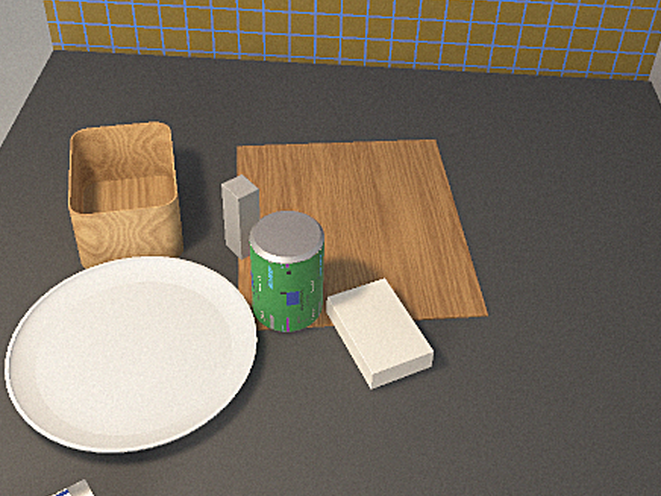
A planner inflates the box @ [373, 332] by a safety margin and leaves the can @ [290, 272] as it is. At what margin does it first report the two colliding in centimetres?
0.5

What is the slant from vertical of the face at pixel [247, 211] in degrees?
0

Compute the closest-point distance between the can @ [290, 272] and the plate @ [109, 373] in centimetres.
0.5

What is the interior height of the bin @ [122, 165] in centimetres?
8.2

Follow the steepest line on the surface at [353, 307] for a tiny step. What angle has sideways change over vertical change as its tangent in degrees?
90

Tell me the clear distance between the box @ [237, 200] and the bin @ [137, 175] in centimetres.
4.8

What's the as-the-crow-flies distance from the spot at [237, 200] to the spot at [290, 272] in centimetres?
12.2

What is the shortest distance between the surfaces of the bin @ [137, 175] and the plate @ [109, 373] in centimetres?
0.6

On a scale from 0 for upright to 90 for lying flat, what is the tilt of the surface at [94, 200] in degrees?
90

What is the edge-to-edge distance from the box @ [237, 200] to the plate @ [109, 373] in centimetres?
4.3

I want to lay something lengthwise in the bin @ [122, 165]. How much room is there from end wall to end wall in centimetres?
14.8

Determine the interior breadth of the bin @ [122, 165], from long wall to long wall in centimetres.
10.9

